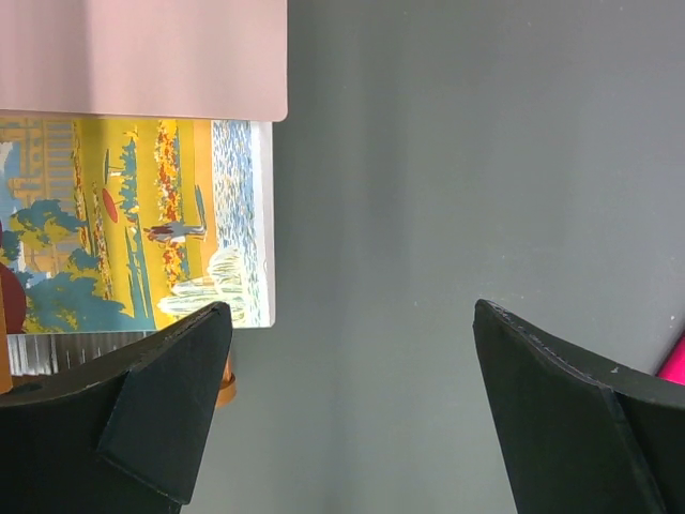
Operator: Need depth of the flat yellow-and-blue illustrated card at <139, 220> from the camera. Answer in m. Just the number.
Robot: 0.228
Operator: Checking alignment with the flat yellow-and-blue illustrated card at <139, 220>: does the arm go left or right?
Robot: left
